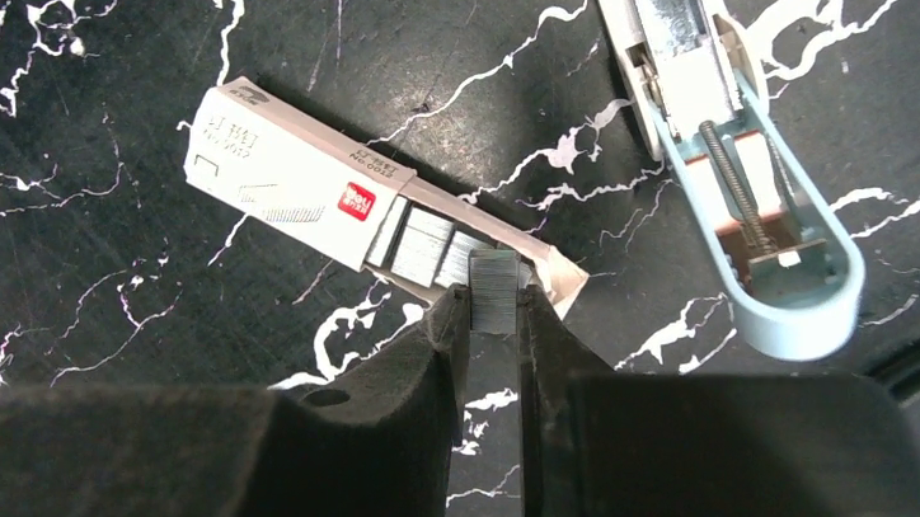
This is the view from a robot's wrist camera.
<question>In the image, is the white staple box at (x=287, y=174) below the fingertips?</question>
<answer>no</answer>
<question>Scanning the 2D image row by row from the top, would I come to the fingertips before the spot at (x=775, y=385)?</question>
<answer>yes</answer>
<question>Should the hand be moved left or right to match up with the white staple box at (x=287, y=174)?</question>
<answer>left</answer>
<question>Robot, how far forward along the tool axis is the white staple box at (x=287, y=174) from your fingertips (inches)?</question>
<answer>0.8 in</answer>
